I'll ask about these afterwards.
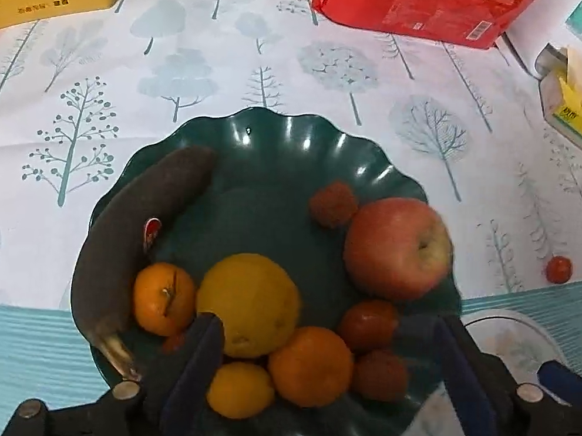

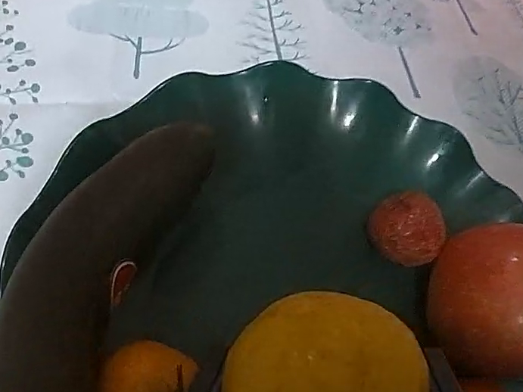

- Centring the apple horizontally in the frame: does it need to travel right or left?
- left
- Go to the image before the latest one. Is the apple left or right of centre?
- right
